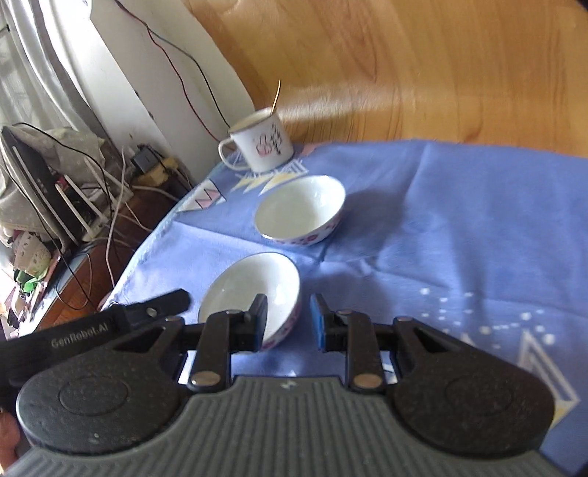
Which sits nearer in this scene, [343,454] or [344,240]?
[343,454]

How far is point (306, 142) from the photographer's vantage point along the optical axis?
18.05 inches

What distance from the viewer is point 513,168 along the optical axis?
211 millimetres

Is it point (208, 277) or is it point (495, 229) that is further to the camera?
point (208, 277)

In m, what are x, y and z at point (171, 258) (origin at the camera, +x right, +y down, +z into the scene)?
(-0.160, 0.034, 0.361)

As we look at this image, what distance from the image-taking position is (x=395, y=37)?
285 mm

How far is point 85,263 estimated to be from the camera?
468 mm

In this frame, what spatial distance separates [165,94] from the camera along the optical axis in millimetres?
525

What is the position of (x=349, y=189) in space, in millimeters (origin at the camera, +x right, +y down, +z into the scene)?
(74, -52, 304)

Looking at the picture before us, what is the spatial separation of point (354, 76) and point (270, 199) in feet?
0.864

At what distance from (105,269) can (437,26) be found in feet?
2.369

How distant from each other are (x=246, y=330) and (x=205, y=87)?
2.070 ft

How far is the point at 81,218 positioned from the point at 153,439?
0.653 metres

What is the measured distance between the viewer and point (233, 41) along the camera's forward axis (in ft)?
1.376

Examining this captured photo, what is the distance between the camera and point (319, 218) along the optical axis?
277 mm

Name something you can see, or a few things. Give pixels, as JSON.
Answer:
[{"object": "thin golden handle", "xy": [275, 100]}]

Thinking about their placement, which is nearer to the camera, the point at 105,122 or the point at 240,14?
the point at 240,14

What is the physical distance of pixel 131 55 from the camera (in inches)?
17.16
